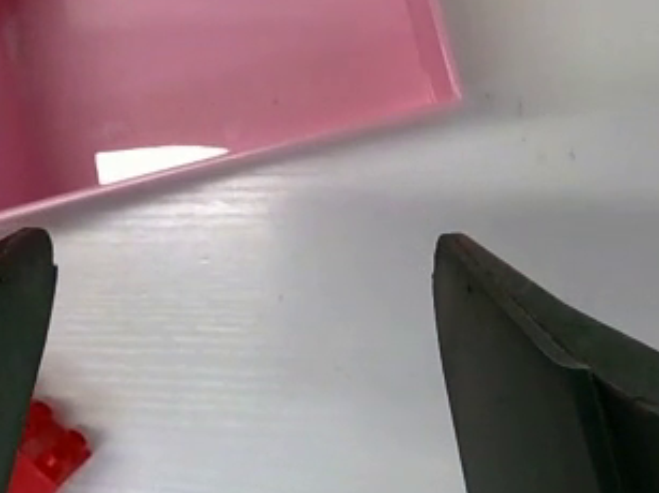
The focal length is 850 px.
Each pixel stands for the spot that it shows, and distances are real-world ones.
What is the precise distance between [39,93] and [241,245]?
0.090m

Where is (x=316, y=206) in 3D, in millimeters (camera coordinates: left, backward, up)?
(5, -292, 14)

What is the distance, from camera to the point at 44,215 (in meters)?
0.299

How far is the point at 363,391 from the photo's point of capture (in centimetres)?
29.7

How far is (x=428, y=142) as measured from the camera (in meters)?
0.287

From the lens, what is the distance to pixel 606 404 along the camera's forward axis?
0.080 metres

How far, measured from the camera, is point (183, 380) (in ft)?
0.990

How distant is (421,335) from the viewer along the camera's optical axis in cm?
29.4

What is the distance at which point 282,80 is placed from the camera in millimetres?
285

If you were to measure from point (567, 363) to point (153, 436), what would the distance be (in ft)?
0.778

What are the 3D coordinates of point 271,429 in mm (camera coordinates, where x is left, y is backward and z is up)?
(21, -301, -63)

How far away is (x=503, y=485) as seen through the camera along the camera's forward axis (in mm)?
109

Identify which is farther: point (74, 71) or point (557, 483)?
point (74, 71)

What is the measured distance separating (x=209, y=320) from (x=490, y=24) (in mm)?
140

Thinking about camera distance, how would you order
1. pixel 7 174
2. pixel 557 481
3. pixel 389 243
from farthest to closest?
pixel 389 243 > pixel 7 174 > pixel 557 481

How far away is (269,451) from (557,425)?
0.737ft

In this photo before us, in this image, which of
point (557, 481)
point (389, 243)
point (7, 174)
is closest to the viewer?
point (557, 481)

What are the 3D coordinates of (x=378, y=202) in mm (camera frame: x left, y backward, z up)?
(-16, -290, 15)

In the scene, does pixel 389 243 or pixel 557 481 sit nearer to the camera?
pixel 557 481

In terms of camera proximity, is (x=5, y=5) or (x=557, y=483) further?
(x=5, y=5)

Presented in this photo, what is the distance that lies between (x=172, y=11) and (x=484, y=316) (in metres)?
0.206

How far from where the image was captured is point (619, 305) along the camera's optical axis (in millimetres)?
288
